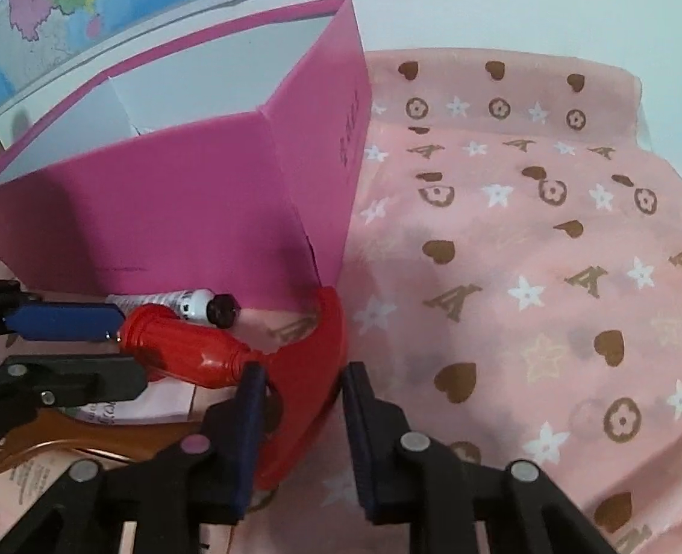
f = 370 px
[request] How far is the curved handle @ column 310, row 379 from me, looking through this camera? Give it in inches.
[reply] About 4.4 inches
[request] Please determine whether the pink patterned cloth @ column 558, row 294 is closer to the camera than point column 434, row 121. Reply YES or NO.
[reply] YES
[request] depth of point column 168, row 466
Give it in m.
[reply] About 0.064 metres
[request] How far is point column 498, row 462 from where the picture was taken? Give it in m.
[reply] About 0.115 metres
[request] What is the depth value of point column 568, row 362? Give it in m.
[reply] About 0.135 metres
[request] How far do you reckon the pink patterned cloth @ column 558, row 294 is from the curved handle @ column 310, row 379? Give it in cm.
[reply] About 12.6 centimetres
